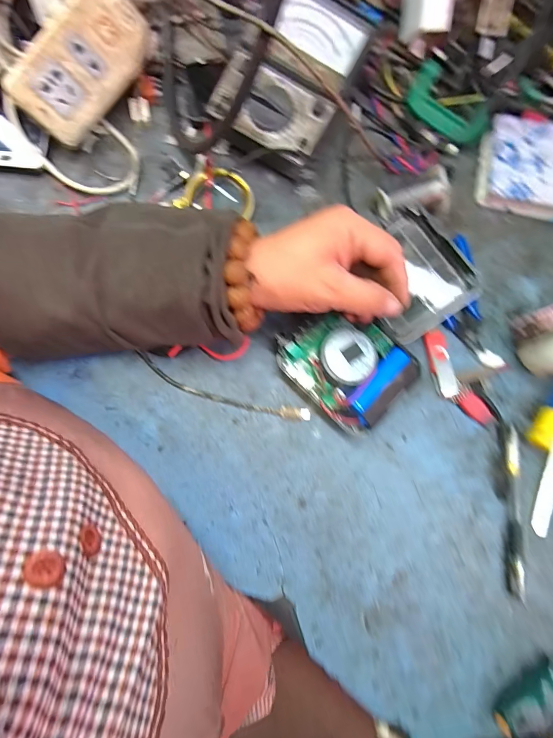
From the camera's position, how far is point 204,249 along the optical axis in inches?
9.83

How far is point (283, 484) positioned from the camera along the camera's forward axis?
12.70 inches

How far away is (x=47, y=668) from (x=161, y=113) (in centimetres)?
48.7

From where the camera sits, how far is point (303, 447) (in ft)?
1.087

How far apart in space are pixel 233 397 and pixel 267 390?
33 millimetres

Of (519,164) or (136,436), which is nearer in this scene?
(136,436)

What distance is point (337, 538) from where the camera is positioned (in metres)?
0.318

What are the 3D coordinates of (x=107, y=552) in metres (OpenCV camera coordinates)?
(-0.090, 0.098, 0.189)

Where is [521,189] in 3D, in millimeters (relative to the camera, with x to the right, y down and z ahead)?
(257, -188, 371)

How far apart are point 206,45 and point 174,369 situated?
1.263 ft

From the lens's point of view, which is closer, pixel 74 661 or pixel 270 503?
pixel 74 661

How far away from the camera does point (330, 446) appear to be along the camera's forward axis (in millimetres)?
333

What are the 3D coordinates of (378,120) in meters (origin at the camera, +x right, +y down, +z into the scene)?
(0.118, -0.287, 0.409)

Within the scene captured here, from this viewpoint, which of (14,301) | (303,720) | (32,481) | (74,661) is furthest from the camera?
(303,720)

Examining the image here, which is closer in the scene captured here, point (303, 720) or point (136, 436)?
point (136, 436)

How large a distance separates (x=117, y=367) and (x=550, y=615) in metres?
0.448

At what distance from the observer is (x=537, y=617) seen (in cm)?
30.6

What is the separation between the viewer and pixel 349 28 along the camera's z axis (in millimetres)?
358

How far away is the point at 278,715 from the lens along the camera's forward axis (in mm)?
1060

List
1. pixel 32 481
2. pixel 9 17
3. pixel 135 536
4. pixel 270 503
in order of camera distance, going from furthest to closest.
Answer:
pixel 9 17
pixel 270 503
pixel 135 536
pixel 32 481

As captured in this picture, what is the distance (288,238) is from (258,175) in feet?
0.557

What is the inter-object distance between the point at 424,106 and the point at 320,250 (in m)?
0.282

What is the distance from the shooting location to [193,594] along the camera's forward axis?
238 millimetres
